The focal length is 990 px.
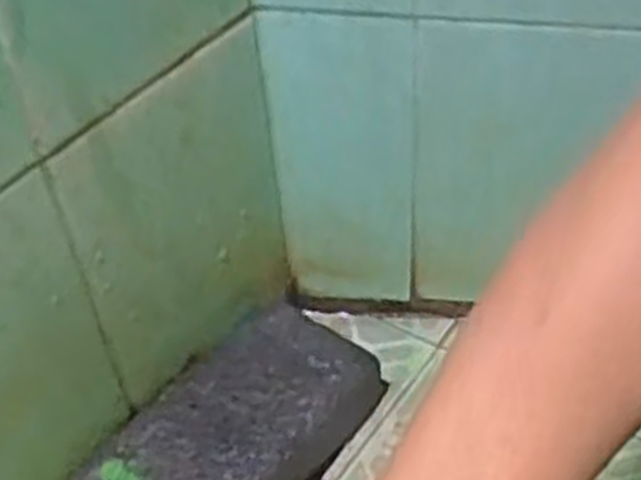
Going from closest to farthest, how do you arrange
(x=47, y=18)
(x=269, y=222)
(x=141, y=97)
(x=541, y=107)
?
(x=47, y=18) < (x=141, y=97) < (x=541, y=107) < (x=269, y=222)

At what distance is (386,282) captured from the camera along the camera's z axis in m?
0.787

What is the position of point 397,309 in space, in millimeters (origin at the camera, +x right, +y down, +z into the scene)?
(63, 57, 813)

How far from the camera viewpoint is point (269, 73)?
66.9cm

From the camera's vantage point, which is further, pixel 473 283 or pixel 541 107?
pixel 473 283

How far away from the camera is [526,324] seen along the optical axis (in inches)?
12.01

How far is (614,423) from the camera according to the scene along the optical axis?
304mm

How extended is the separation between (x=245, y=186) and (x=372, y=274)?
13.7 centimetres

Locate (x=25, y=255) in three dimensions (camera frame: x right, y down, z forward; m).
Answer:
(-0.158, 0.009, 0.566)

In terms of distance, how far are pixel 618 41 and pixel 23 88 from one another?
1.134 feet

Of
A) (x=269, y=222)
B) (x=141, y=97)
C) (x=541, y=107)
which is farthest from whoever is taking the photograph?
(x=269, y=222)

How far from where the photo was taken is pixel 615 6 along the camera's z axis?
1.960 feet

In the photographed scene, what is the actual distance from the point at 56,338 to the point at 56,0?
0.637 ft

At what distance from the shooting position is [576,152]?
67.2 centimetres

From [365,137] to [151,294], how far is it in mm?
177

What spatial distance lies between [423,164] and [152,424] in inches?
10.03

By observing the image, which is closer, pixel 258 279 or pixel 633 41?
pixel 633 41

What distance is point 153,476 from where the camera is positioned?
64.5 cm

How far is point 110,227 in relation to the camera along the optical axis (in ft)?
2.014

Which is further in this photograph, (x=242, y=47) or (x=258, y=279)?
(x=258, y=279)

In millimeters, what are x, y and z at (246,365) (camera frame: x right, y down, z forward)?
(-51, 89, 707)

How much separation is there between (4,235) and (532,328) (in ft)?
1.113

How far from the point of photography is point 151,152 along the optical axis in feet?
2.026
